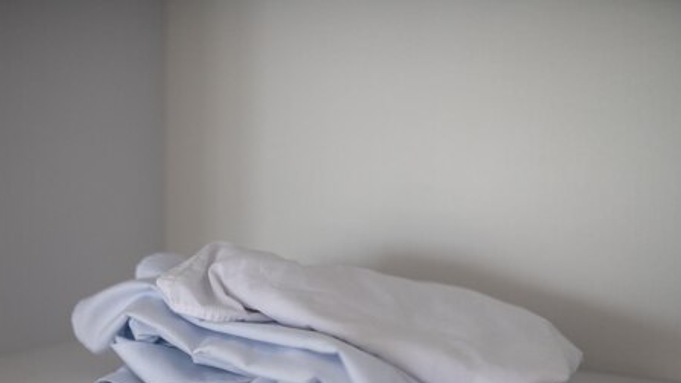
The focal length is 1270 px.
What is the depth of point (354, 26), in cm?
99.5
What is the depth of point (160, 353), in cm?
79.9
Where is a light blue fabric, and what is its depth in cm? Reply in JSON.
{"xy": [259, 374], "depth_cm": 73.0}
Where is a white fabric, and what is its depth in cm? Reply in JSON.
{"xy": [391, 326], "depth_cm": 76.6}
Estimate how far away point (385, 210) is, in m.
1.002
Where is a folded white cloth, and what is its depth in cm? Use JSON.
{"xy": [324, 348], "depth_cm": 71.9}
